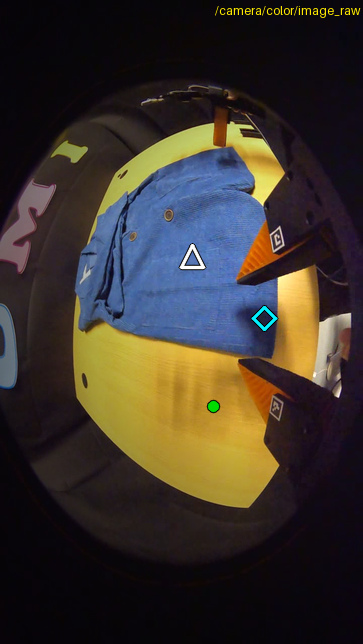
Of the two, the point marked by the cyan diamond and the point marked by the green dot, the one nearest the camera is the point marked by the cyan diamond.
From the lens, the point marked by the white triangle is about 23.1cm away.
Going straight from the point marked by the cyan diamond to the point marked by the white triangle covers 14.8cm.
